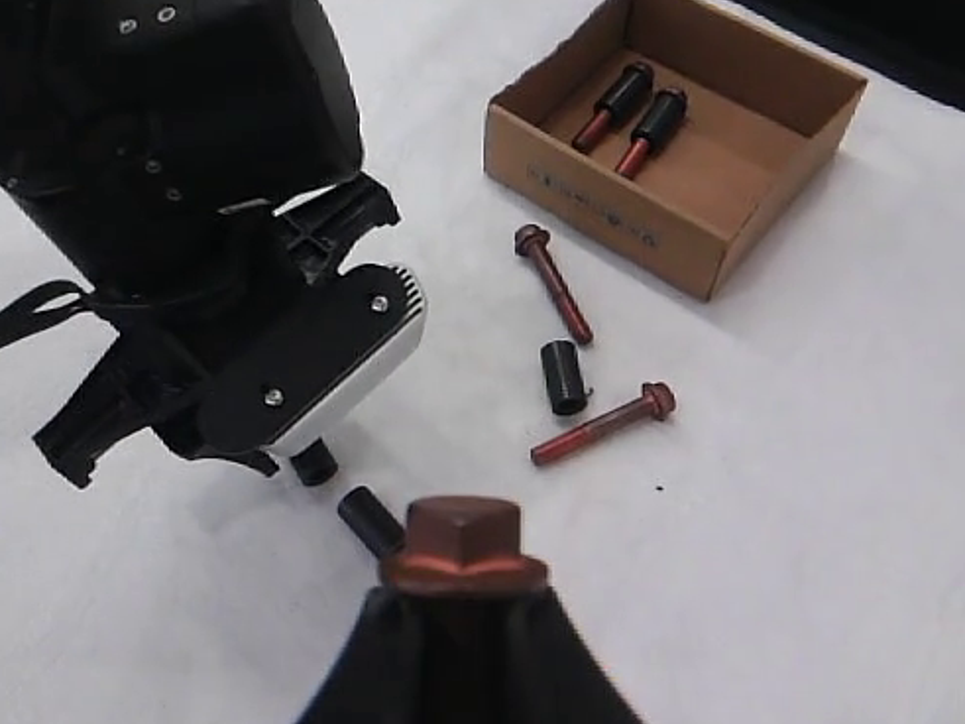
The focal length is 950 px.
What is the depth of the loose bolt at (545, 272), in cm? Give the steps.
Real span ~ 6.7 cm
Edges: (525, 225), (574, 341)
Span in pixels = sqrt((574 - 525)**2 + (341 - 225)**2) = 126 px
Distance = focal length * real span / span in pixels = 950 * 6.7 / 126 = 50.5 cm
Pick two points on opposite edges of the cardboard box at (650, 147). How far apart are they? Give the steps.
Real span ~ 15.4 cm
Edges: (596, 243), (728, 12)
Span in pixels = sqrt((728 - 596)**2 + (243 - 12)**2) = 266 px
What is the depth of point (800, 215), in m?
0.524
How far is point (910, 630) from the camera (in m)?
0.410
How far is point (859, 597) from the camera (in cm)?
41.8
